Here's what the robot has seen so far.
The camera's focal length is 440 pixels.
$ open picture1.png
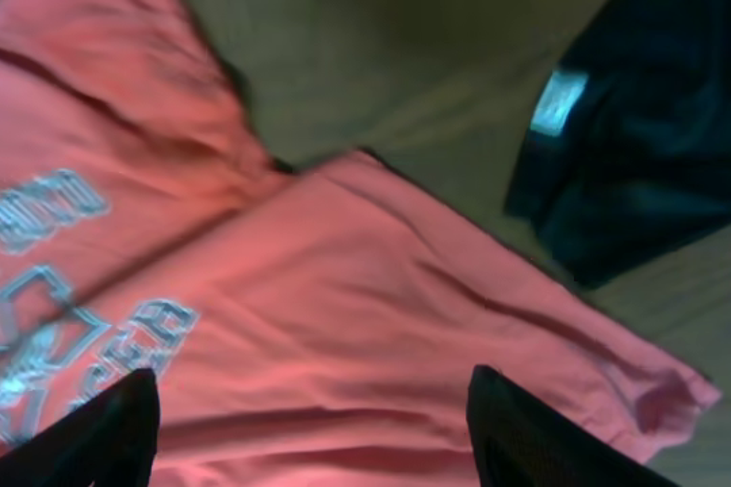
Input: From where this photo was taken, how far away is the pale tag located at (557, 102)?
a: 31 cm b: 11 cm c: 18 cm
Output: a
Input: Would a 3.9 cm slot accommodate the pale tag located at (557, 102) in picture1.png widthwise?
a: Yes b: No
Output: a
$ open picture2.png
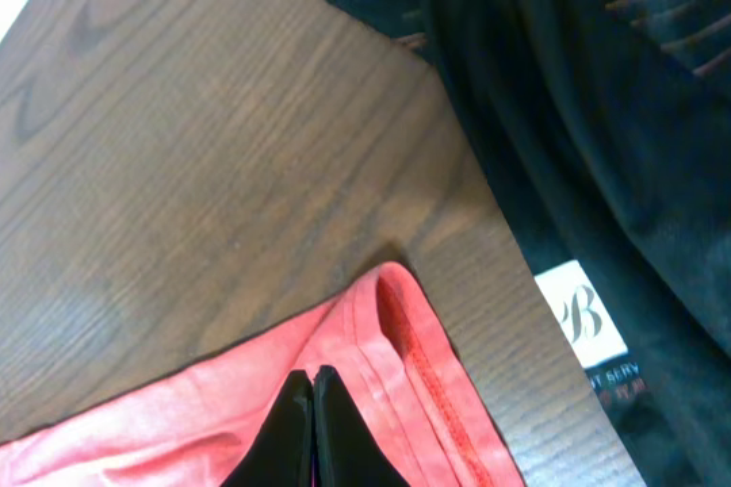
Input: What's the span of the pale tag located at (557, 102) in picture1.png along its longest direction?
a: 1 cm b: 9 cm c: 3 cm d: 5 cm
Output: d
